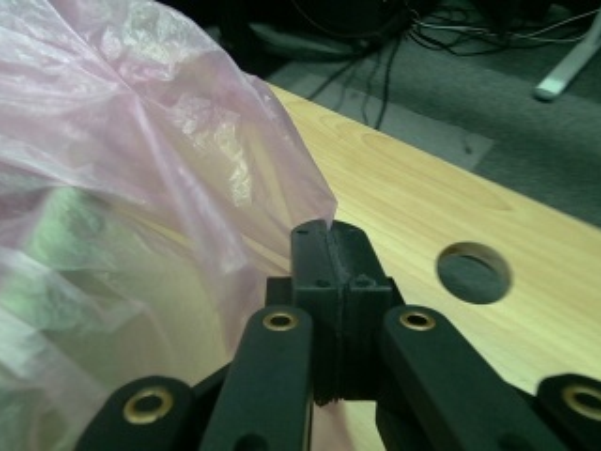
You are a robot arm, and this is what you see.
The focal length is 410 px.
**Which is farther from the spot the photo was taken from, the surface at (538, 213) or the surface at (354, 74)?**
The surface at (354, 74).

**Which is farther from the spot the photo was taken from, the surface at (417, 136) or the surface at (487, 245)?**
The surface at (417, 136).

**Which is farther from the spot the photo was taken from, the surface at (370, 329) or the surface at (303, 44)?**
The surface at (303, 44).

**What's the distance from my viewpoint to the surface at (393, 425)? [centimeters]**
About 7.3 centimeters.

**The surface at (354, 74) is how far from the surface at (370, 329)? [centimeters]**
About 159.7 centimeters.

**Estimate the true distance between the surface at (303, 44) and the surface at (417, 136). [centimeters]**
About 61.9 centimeters.

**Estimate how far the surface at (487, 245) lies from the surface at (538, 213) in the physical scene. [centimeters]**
About 5.1 centimeters.

